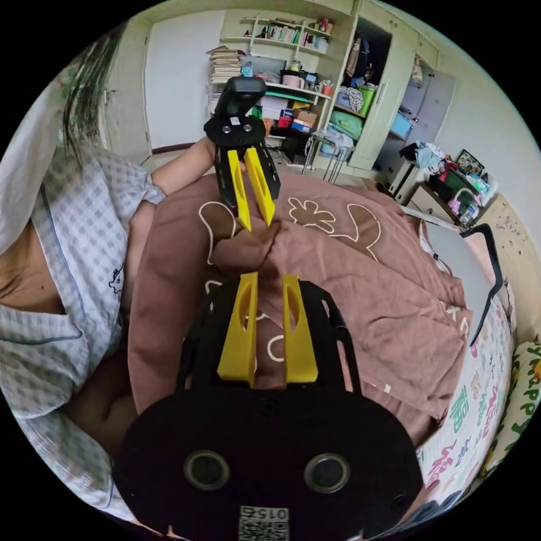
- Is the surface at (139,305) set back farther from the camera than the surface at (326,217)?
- no
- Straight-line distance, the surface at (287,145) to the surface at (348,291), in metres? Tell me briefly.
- About 2.374m.
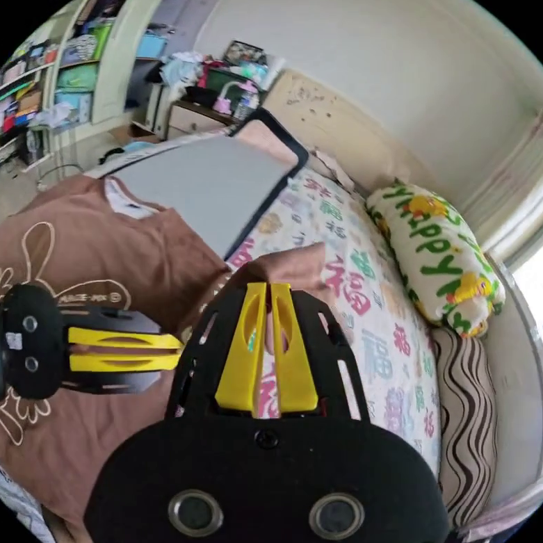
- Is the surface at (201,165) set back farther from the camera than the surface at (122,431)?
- yes
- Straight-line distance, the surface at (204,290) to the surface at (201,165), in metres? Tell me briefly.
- About 0.614m.
